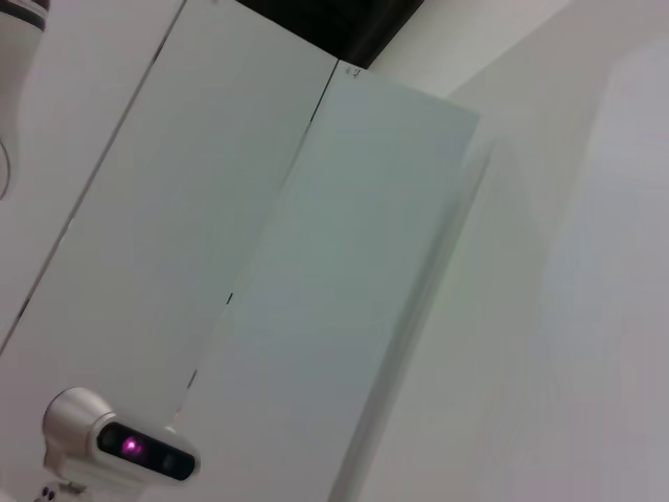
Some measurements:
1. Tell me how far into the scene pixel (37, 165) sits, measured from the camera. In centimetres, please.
That's 113.5 cm.
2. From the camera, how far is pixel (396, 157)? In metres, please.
Approximately 1.292 m.
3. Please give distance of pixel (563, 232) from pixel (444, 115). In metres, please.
The distance is about 0.459 m.
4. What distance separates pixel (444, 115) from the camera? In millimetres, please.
Estimated at 1317 mm.
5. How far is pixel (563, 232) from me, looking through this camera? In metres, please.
Depth: 0.955 m.
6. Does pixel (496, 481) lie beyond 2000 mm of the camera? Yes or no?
No.
